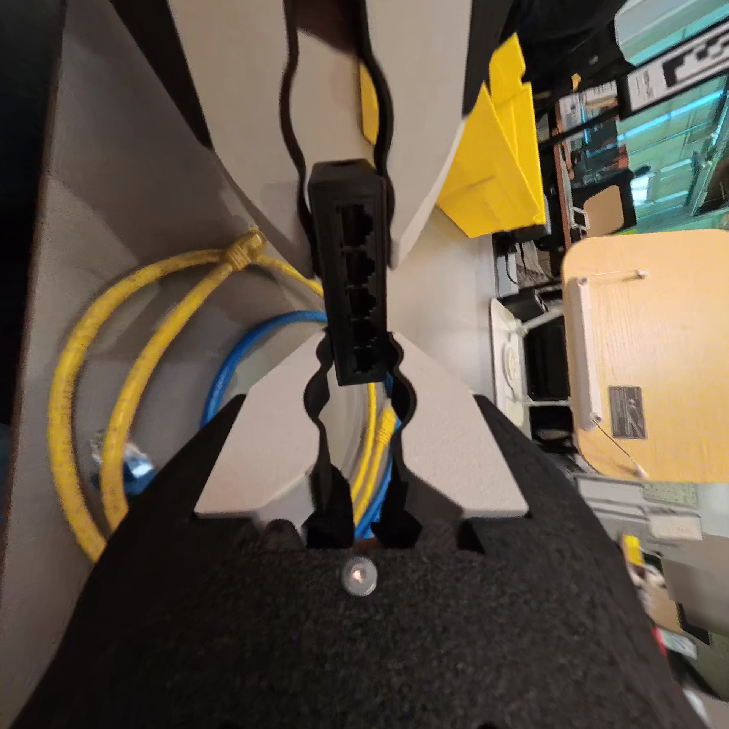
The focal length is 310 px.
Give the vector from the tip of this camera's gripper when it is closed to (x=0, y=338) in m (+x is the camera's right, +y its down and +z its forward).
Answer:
(-0.261, -0.004, 0.068)

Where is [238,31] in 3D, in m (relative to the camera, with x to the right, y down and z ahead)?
(-0.030, -0.079, 0.073)

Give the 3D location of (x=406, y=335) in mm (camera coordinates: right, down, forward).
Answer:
(42, -29, 305)

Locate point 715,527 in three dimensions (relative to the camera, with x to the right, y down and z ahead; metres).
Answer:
(5.212, 2.427, 4.542)

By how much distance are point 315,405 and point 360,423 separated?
0.462 feet

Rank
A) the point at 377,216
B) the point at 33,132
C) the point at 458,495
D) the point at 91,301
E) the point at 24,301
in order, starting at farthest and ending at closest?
the point at 24,301, the point at 33,132, the point at 91,301, the point at 377,216, the point at 458,495

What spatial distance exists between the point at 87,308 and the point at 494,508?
155 mm

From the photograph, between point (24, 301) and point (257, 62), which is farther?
point (24, 301)

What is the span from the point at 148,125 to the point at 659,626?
231.74 inches

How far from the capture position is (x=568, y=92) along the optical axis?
1.062 meters

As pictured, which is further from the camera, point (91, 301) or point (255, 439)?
point (91, 301)

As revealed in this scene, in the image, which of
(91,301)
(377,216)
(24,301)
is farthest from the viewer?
(24,301)

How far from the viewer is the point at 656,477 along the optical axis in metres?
0.391

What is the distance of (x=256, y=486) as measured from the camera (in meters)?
0.068

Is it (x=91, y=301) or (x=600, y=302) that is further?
(x=600, y=302)

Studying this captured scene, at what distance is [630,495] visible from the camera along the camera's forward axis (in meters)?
3.466

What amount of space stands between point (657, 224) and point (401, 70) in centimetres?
691.4

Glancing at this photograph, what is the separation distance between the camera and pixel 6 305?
0.225 m

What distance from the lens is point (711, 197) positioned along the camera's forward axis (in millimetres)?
4572

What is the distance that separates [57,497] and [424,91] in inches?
6.97

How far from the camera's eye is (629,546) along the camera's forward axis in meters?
3.390

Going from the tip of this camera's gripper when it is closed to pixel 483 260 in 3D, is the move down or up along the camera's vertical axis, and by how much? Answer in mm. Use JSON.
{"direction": "up", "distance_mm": 165}

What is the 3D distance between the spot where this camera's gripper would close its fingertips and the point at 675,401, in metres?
0.483

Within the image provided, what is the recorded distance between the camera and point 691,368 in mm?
404

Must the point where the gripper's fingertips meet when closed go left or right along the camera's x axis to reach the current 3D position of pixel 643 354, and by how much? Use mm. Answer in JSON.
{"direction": "right", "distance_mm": 381}

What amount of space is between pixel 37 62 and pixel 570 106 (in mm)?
3338

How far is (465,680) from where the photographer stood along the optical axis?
0.040 m
